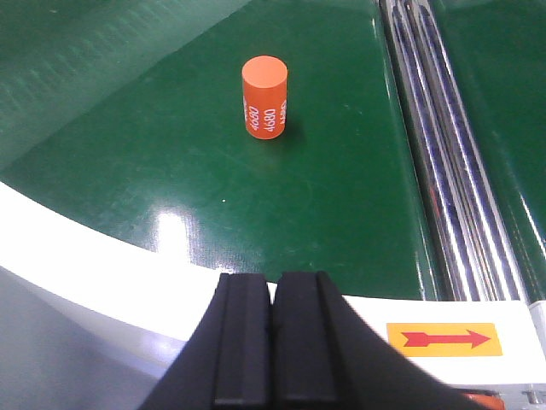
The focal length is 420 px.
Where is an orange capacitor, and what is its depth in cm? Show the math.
Pixel: (264, 72)
Edges: (264, 55), (264, 138)
Apparent span = 138 − 55 = 83 px
True span ≈ 8.6 cm
Depth = focal length × true span ÷ apparent span = 420 × 8.6 ÷ 83 = 43.5 cm
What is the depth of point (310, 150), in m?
0.456
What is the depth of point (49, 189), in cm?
42.4
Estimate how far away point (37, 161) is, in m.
0.442
